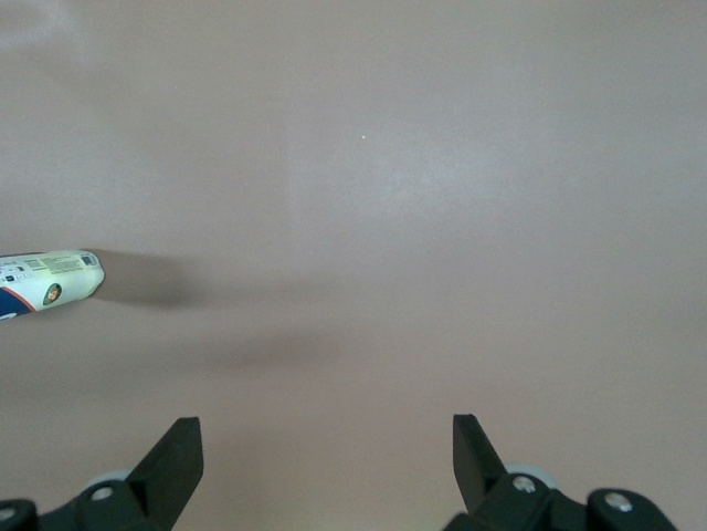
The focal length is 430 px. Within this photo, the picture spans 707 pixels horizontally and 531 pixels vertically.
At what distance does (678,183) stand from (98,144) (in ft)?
2.800

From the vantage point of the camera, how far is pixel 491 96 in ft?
2.013

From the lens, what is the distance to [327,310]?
64.3 centimetres

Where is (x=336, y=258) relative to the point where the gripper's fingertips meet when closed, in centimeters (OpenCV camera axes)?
(-1.8, -7.3, 47.2)

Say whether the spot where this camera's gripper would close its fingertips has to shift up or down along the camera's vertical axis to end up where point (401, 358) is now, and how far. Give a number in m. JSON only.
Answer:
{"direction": "down", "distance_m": 0.080}

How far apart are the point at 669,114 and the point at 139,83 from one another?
0.768 metres

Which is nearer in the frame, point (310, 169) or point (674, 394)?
point (310, 169)

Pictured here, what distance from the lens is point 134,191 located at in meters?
0.621

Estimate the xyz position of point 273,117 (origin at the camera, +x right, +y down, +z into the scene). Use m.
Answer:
(-0.119, -0.215, 0.613)

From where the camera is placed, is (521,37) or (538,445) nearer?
(521,37)

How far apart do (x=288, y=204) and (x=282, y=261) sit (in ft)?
0.279

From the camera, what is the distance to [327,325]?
0.646 meters

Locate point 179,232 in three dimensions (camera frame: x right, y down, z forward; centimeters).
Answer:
(-26.0, -5.1, 62.8)

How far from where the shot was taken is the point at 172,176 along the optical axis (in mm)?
620

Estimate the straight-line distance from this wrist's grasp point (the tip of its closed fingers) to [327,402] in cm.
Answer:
51.8

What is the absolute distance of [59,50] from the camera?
600 millimetres

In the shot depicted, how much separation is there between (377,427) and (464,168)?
415 millimetres

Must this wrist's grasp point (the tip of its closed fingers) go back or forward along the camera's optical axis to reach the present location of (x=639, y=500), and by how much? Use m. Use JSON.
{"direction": "back", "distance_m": 0.069}

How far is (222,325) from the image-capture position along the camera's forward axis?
643 mm

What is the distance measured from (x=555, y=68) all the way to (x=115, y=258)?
700 millimetres

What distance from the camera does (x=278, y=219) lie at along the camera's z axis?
628mm

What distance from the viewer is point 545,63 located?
61.0 cm

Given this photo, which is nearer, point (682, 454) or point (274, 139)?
point (274, 139)

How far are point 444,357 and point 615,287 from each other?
0.281 m

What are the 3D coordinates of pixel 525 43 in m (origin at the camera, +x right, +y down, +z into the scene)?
(0.242, -0.320, 0.607)
